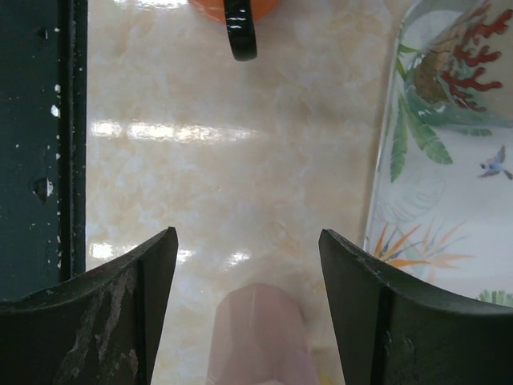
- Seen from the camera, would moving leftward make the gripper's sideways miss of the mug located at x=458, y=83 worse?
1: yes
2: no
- 1: yes
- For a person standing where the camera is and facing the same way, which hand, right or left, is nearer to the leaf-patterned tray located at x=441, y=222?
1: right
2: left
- 1: right
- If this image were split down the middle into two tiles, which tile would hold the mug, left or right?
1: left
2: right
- 2: right
